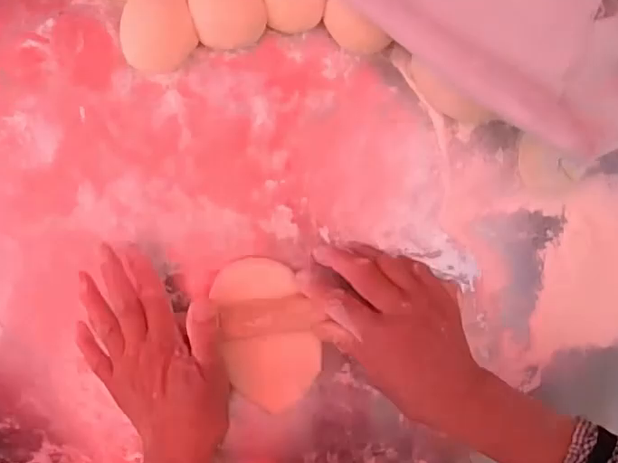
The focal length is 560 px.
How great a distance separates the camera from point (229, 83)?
1.372ft

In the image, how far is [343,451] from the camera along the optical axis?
43.6 centimetres

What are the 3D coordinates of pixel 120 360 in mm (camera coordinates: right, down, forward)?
(-134, 90, 371)

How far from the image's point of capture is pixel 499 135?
1.441 ft

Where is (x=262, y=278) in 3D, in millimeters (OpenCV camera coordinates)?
(-35, 35, 410)

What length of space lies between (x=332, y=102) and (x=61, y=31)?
0.225 meters

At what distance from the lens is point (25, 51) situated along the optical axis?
40.4cm

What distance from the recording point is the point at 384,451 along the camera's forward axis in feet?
1.432

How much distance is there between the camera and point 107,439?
420mm

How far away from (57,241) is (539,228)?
1.293 feet

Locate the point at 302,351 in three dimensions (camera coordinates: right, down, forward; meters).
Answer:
(-0.005, 0.091, 0.419)

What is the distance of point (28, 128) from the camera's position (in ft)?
1.338

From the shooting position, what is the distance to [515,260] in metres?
0.438

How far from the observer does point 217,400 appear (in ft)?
1.158
